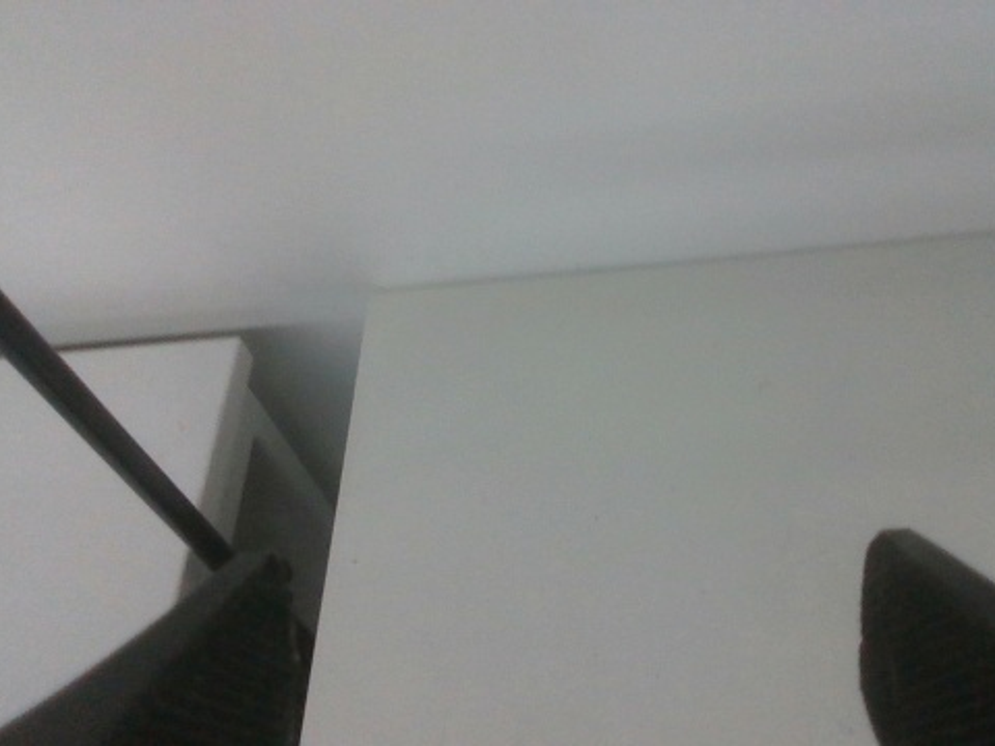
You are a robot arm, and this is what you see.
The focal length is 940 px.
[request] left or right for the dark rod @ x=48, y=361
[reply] Left.
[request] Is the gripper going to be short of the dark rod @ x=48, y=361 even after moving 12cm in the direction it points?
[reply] Yes.
